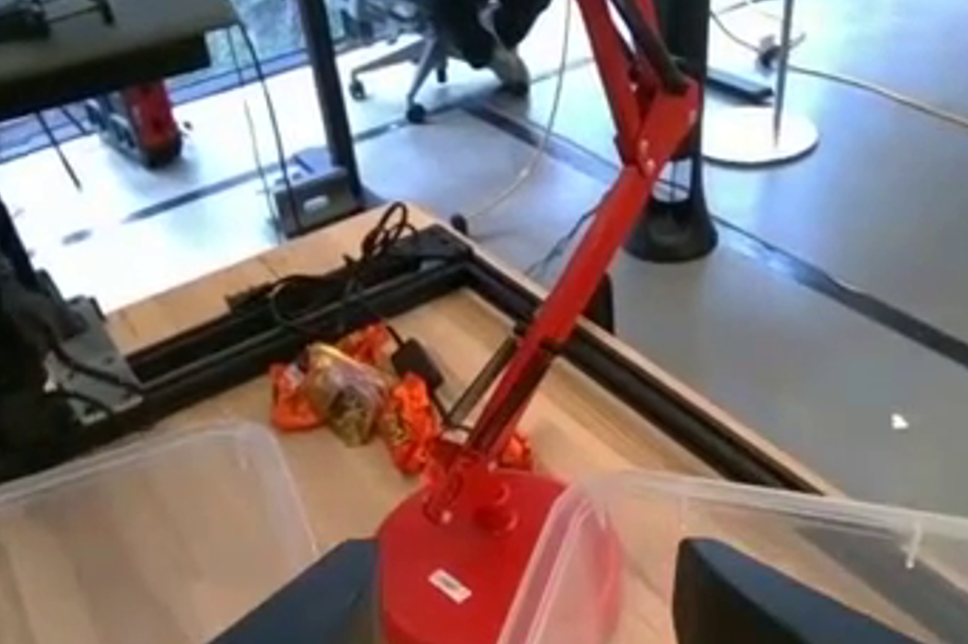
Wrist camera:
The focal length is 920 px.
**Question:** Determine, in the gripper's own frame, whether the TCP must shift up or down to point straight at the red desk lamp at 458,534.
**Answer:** down

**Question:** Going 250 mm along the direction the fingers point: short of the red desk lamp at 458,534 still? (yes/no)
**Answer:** yes

